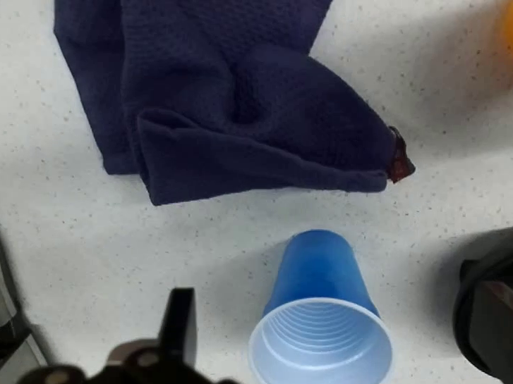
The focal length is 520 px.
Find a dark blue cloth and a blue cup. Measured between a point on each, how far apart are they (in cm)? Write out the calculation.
Dark blue cloth: pixel (224, 117), depth ≈ 33.4 cm
Blue cup: pixel (319, 344), depth ≈ 36.0 cm
Difference across the image ≈ 16.5 cm
Depth difference = 36.0 − 33.4 = 2.6 cm
Total distance = √(difference across the image² + depth difference²) = √(16.5² + 2.6²) = 16.7 cm
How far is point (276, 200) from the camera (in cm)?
40.9
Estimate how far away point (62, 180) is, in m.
0.432
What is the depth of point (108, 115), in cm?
37.6
